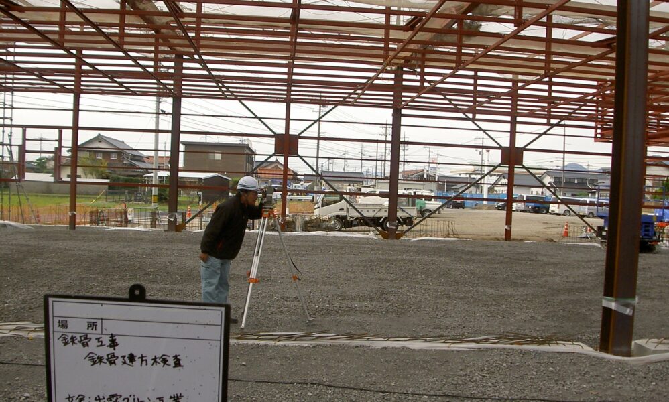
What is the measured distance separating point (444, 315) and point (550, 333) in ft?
4.34

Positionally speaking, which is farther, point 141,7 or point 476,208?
point 476,208

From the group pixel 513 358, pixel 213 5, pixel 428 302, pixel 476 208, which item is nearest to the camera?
pixel 513 358

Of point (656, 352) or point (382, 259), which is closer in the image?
point (656, 352)

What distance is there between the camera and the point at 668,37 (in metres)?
8.89

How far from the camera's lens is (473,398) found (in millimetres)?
3758

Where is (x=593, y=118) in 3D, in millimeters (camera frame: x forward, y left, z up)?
(15992, -8289, 2627)

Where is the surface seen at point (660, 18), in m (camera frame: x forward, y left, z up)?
(7.95, -5.19, 2.91)

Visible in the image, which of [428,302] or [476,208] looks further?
[476,208]

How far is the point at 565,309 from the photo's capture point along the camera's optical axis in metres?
7.16

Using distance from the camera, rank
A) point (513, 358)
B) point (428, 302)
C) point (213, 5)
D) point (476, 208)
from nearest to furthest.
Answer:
1. point (513, 358)
2. point (428, 302)
3. point (213, 5)
4. point (476, 208)

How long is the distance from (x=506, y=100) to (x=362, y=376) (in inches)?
506

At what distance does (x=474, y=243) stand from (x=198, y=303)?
12.9 metres

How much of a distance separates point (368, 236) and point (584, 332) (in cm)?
991

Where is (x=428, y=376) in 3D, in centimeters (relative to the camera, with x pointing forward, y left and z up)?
(420, -78, -148)

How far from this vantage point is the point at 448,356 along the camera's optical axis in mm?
4727

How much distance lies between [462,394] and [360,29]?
7.75 metres

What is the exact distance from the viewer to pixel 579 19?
9.13 metres

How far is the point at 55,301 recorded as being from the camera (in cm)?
212

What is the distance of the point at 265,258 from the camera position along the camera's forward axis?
33.6 feet

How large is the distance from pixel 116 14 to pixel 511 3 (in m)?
7.01

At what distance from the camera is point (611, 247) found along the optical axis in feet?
16.5

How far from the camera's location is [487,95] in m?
13.5
